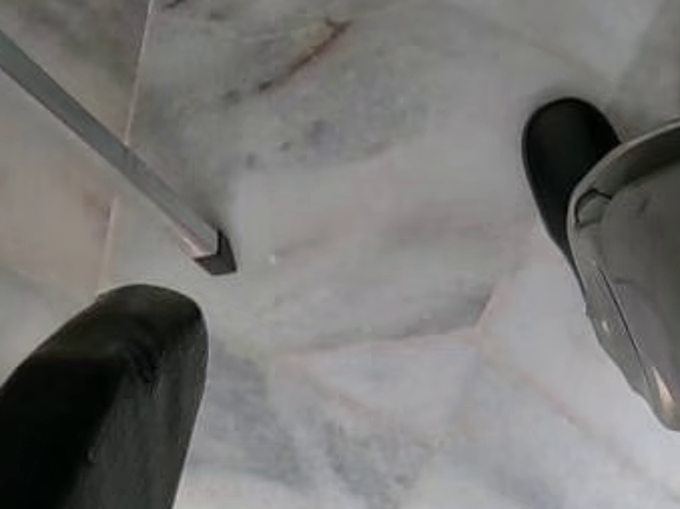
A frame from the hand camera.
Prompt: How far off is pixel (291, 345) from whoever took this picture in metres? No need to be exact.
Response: 0.66

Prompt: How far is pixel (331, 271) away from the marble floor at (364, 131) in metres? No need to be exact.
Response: 0.11

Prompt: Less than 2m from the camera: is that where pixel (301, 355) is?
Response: yes

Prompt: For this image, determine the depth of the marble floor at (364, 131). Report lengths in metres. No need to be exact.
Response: 0.61

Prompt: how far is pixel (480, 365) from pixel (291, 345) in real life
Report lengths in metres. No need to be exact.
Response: 0.15

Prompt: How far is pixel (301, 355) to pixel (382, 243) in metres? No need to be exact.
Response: 0.11

